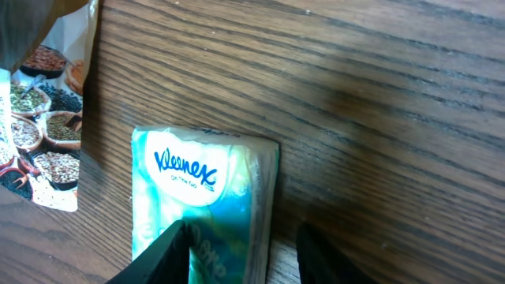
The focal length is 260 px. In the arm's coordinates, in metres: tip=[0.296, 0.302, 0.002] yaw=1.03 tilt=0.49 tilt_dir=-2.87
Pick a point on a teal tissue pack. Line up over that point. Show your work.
Teal tissue pack: pixel (206, 196)
Where the gripper would land: (249, 234)
Error right in the picture ≈ -0.011 m
Error up in the picture ≈ 0.017 m
Picture right, in the arm's axes = (cos(yaw), sin(yaw)) = (cos(1.03), sin(1.03)) = (0.515, 0.857)
Picture up, in the arm's axes = (-sin(yaw), cos(yaw)) = (-0.857, 0.515)
Move = error right × picture right + error up × picture up = -0.011 × (0.515, 0.857) + 0.017 × (-0.857, 0.515) = (-0.020, -0.001) m
New position = tip + move = (0.296, 0.302) + (-0.020, -0.001) = (0.276, 0.301) m
Length of the move = √((-0.020)² + (-0.001)²) = 0.02002 m
Already lined up (within 0.02 m)? 0.02002 ≥ 0.02, so no
